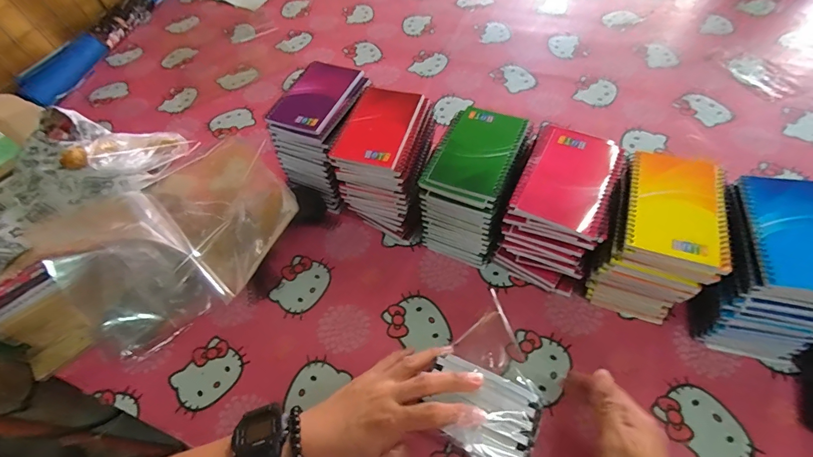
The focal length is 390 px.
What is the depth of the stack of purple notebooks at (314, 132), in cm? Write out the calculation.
Endpoints: (360, 70), (328, 211)
True span: about 21.6 cm
Apparent span = sqrt((360 - 328)^2 + (211 - 70)^2) = 145 px
Depth = focal length * true span / apparent span = 390 * 21.6 / 145 = 58.1 cm
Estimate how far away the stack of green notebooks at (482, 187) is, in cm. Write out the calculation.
Endpoints: (492, 111), (442, 254)
True span: about 20.1 cm
Apparent span = sqrt((492 - 442)^2 + (254 - 111)^2) = 151 px
Depth = focal length * true span / apparent span = 390 * 20.1 / 151 = 51.9 cm
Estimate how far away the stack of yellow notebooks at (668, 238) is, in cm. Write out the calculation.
Endpoints: (658, 153), (658, 323)
True span: about 20.1 cm
Apparent span = 323 - 153 = 170 px
Depth = focal length * true span / apparent span = 390 * 20.1 / 170 = 46.1 cm
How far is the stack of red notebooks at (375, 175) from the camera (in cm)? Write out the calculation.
Endpoints: (381, 88), (382, 231)
True span: about 20.1 cm
Apparent span = sqrt((382 - 381)^2 + (231 - 88)^2) = 143 px
Depth = focal length * true span / apparent span = 390 * 20.1 / 143 = 54.8 cm
